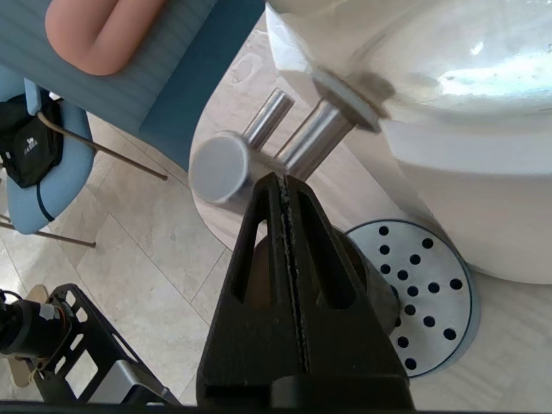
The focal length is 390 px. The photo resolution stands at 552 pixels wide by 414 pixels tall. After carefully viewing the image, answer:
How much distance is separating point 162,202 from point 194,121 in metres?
0.748

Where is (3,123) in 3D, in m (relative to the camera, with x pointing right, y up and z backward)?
(-1.098, 0.336, -1.483)

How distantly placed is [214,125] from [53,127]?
106.3 cm

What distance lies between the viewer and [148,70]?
1095mm

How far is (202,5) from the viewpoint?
1.115 metres

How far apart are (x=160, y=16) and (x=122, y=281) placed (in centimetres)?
112.5

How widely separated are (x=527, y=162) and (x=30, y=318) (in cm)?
68.4

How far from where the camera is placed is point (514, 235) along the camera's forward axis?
172 mm

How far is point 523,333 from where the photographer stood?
295mm

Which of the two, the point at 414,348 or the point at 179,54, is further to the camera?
the point at 179,54

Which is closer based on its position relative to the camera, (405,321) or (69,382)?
(405,321)

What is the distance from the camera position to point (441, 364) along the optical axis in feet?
0.893

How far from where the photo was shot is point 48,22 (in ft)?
2.937

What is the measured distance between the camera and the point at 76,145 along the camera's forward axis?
1384mm

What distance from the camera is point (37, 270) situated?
2119 mm

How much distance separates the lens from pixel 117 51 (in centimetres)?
98.2

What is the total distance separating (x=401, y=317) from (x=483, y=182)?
200 mm

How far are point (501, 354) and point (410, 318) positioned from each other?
0.239 feet

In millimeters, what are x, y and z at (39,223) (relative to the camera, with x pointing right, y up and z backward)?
(-929, -64, -1458)

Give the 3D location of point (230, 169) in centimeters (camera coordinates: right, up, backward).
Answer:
(-1.6, 1.2, -13.1)

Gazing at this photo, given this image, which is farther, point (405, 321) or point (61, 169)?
point (61, 169)

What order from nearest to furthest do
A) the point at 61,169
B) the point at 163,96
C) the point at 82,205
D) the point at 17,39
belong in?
the point at 17,39, the point at 163,96, the point at 61,169, the point at 82,205

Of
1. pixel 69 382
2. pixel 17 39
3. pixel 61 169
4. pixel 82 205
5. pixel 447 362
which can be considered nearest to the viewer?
pixel 447 362
